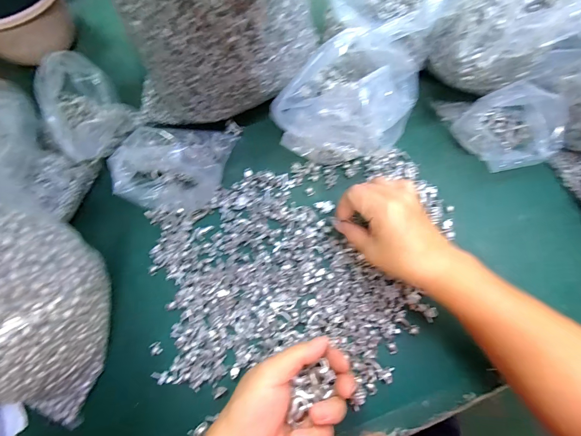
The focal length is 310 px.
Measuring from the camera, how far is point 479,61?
326 millimetres

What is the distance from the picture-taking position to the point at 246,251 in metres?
0.365

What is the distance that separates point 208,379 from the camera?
0.318m

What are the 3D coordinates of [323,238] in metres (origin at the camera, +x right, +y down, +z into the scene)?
(0.039, 0.024, 0.370)

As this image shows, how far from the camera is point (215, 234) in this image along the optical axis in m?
0.367

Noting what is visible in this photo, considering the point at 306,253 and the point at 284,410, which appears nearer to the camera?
the point at 284,410

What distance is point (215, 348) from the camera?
322 mm

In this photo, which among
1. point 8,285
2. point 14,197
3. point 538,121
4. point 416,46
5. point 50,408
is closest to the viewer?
point 8,285

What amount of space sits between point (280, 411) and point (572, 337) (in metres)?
0.232

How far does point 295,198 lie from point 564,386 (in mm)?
290

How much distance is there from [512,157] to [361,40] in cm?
22.3

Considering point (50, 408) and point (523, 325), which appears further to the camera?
point (50, 408)

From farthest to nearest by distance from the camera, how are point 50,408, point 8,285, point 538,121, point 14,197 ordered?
1. point 538,121
2. point 50,408
3. point 14,197
4. point 8,285

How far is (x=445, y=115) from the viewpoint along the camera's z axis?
41.5 cm

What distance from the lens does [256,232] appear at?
36.7cm

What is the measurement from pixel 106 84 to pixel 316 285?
33.5cm

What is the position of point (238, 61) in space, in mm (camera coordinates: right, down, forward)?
(-50, -152, 301)

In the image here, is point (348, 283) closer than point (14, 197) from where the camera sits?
No

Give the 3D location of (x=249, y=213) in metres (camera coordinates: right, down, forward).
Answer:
(-0.050, -0.005, 0.380)

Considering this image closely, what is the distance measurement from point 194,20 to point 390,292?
0.324 meters

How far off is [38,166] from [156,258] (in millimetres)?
158

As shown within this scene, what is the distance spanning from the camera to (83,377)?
302 mm

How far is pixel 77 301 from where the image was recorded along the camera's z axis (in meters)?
0.249
